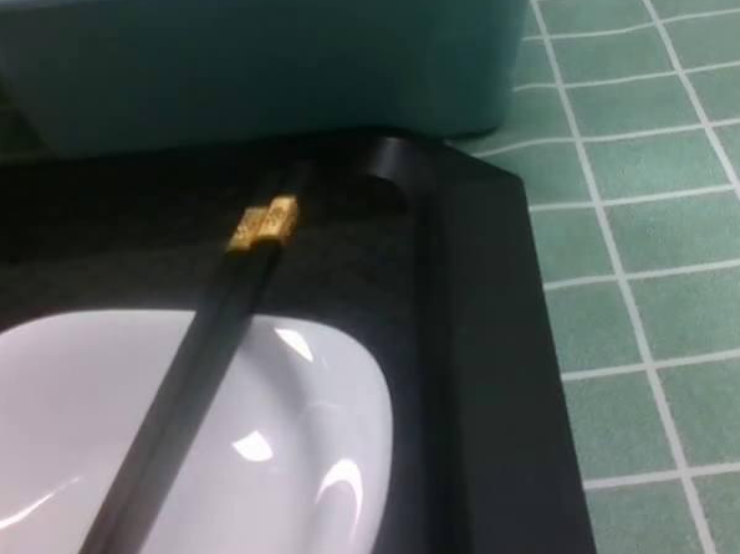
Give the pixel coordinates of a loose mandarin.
Not in this picture.
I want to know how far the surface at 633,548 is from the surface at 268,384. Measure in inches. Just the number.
3.9
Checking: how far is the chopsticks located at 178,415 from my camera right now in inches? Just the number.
10.8
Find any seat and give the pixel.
Not in the image.
